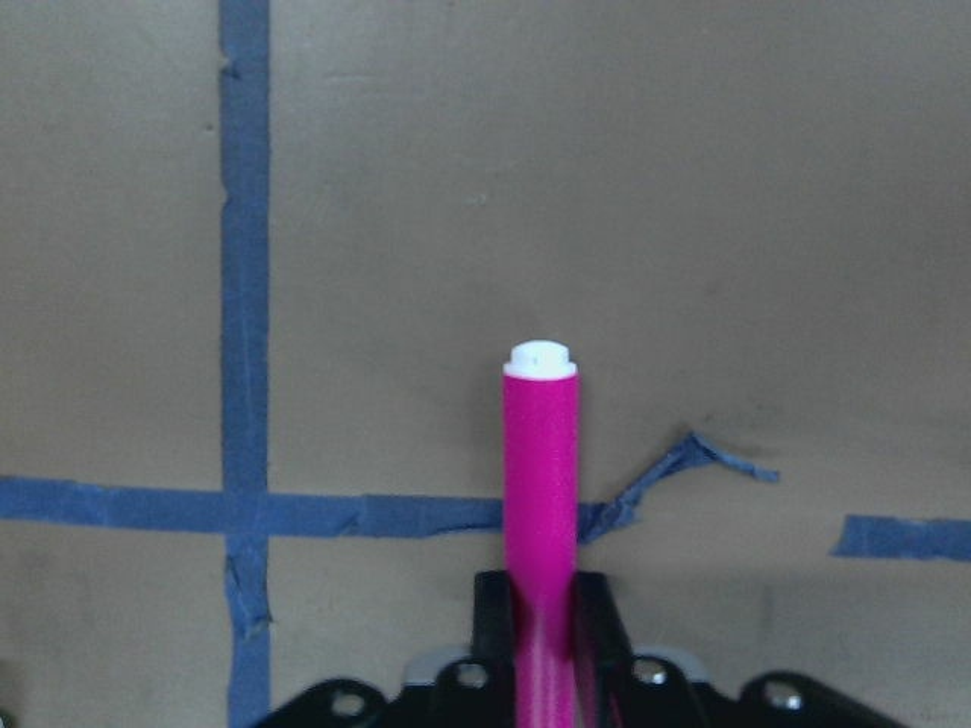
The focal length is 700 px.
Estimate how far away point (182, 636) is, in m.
0.163
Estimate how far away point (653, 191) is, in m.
0.149
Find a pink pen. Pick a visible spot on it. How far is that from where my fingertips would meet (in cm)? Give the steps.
Where the fingertips would meet: pixel (541, 623), depth ≈ 16.0 cm
Pink pen: pixel (540, 379), depth ≈ 14.4 cm
Ahead = object depth − fingertip depth = 14.4 − 16.0 = -1.6 cm
Right of the fingertips ≈ -0.1 cm
Down from the fingertips ≈ -5.6 cm
Straight-line distance = √(ahead² + right² + down²) = √((-1.6)² + (-0.1)² + (-5.6)²) = 5.8 cm
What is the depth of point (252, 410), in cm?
15.5
